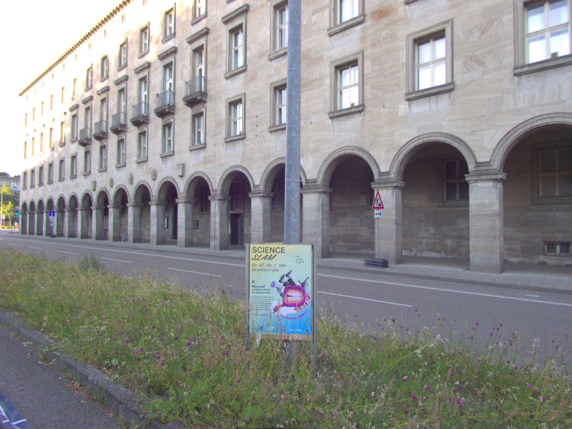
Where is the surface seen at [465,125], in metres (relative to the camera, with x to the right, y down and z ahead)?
(6.40, -3.11, 13.01)

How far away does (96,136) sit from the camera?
106ft

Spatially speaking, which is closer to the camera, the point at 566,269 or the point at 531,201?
the point at 566,269

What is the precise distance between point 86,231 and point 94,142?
350 inches

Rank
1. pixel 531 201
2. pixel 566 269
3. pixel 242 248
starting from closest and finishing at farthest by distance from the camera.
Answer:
pixel 566 269, pixel 531 201, pixel 242 248

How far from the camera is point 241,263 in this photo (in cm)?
1618

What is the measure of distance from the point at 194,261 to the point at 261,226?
13.8ft

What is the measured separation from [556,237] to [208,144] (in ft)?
59.8

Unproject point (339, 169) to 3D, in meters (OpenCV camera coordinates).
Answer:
(3.01, -2.48, 20.20)

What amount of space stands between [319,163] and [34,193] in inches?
1774

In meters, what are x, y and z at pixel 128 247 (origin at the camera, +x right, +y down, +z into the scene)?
(-11.71, 2.37, 26.11)

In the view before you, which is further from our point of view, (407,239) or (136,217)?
(136,217)

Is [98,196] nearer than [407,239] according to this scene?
No

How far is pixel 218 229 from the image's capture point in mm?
21568

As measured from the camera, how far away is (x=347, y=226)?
20.0 m

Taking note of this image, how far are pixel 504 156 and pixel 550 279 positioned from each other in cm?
412

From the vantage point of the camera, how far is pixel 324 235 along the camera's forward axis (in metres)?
16.9

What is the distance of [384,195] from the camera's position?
14869 millimetres

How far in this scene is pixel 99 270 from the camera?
25.1 ft

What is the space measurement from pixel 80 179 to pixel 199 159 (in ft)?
65.7

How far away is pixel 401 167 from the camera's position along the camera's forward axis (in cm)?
1476

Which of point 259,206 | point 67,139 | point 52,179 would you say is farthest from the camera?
point 52,179

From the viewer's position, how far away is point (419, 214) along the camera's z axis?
17399 mm
